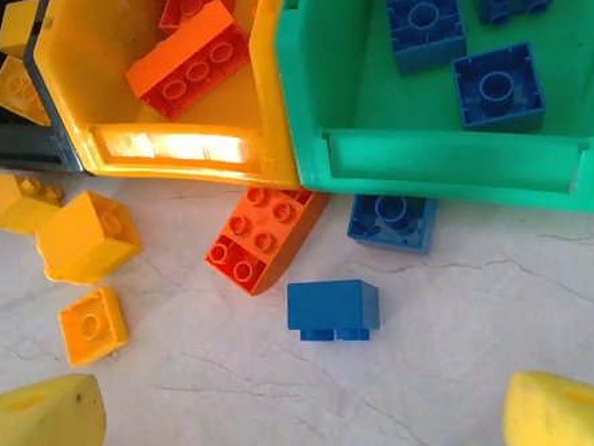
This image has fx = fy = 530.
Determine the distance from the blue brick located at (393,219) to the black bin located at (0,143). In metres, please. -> 0.228 metres
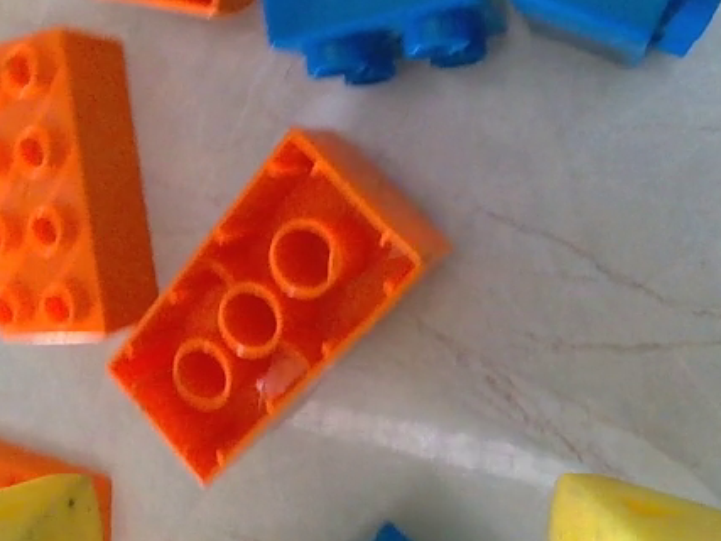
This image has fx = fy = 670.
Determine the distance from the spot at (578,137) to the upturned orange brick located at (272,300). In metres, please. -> 0.059 metres
